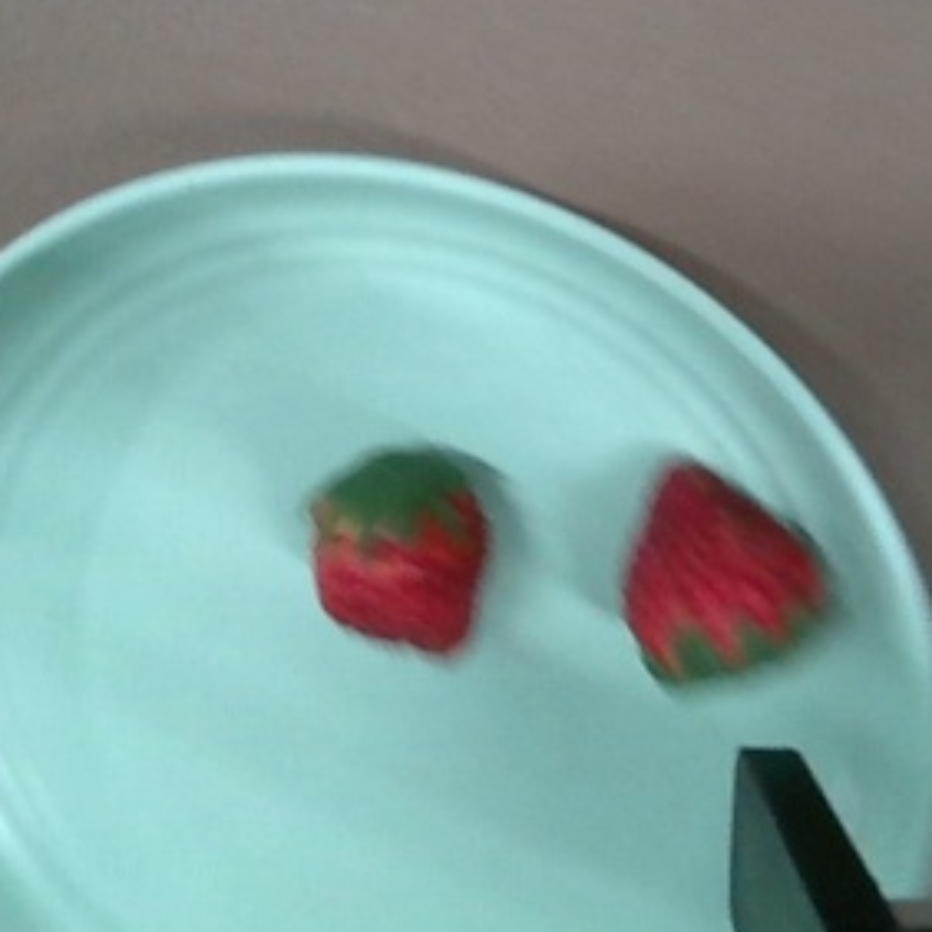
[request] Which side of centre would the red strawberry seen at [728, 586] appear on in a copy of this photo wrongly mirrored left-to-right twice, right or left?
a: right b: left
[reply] a
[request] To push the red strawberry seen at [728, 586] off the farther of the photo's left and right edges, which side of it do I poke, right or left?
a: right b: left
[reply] a
